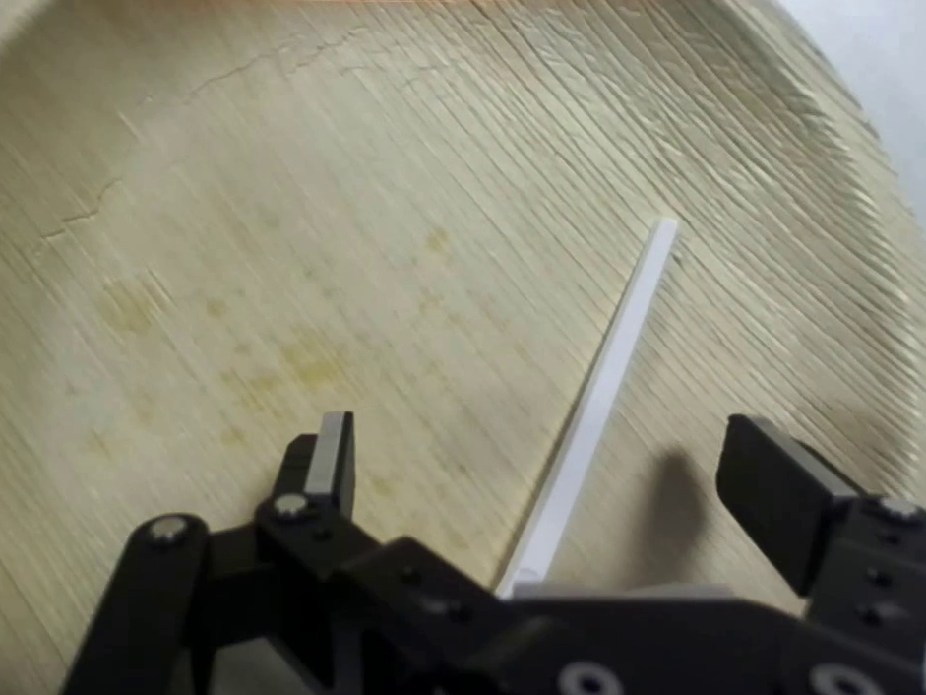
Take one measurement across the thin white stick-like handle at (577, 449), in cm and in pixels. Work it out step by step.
Real size: about 9.9 cm
Edges: (520, 582), (677, 221)
Apparent size = sqrt((677 - 520)^2 + (582 - 221)^2) = 394 px
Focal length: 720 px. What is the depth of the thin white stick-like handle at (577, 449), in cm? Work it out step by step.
Depth = focal length * real size / apparent size = 720 * 9.9 / 394 = 18.1 cm
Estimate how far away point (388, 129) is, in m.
0.178
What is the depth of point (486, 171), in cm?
17.9
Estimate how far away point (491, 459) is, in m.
0.186
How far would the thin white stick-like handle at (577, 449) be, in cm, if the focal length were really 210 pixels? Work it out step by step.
Depth = focal length * real size / apparent size = 210 * 9.9 / 394 = 5.3 cm
